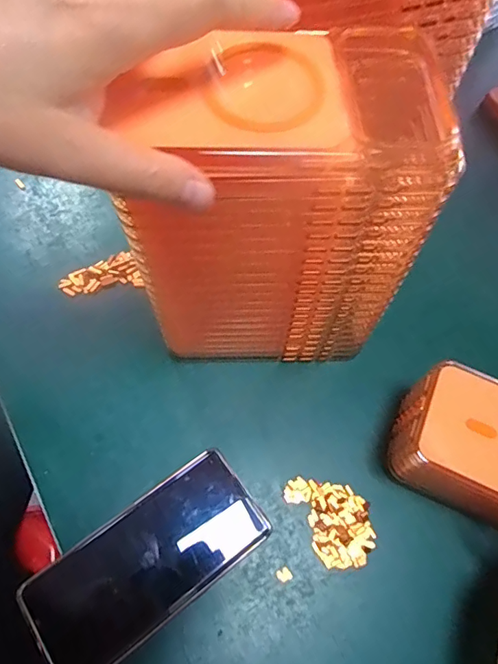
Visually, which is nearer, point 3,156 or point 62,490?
point 3,156

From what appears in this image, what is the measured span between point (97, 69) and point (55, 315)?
0.288 m

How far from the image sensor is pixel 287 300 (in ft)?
1.032

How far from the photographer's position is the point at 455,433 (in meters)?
0.332

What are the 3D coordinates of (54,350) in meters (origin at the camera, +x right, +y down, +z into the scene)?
(-0.163, 0.016, 0.403)

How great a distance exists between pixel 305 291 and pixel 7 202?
31.5cm

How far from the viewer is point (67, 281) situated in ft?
1.378

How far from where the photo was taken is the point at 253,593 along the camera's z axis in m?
0.343

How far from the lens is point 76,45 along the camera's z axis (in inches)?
6.06

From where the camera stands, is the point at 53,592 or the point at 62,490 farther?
the point at 62,490

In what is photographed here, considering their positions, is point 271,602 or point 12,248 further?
point 12,248

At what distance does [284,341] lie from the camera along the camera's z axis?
0.373 metres

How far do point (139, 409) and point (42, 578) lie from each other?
129 millimetres

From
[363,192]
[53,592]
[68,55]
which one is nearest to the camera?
[68,55]

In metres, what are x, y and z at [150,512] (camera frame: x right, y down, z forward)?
(-0.071, 0.129, 0.350)

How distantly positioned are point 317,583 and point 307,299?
0.202 metres

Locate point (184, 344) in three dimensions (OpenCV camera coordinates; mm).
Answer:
(-52, 9, 388)

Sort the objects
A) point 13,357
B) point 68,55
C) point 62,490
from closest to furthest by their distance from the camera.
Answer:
1. point 68,55
2. point 62,490
3. point 13,357

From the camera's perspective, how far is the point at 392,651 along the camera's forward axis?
13.27 inches

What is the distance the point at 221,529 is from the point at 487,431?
19.4cm

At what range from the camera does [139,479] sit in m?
0.362

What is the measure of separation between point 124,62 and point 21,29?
3.4cm

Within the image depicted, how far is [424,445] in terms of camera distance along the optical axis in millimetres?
330
